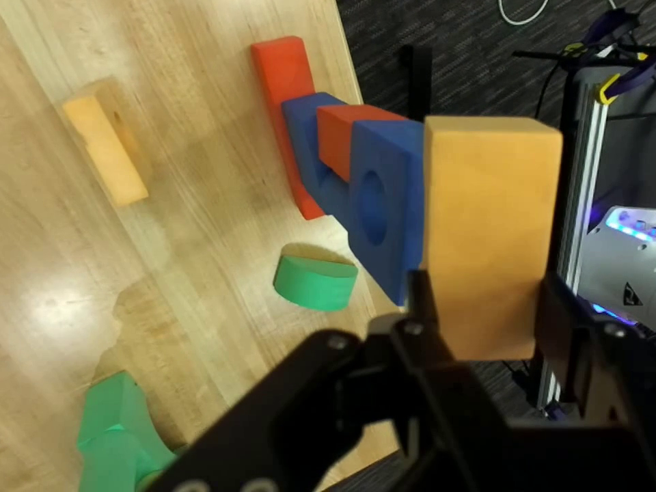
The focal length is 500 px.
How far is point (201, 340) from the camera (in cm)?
50.3
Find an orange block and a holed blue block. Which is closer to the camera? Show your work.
Orange block: pixel (336, 117), depth ~ 30.0 cm
Holed blue block: pixel (324, 185), depth ~ 35.5 cm
Compare the depths: 30.0 < 35.5
Answer: orange block
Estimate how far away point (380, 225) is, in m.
0.263
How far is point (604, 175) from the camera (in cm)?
76.6
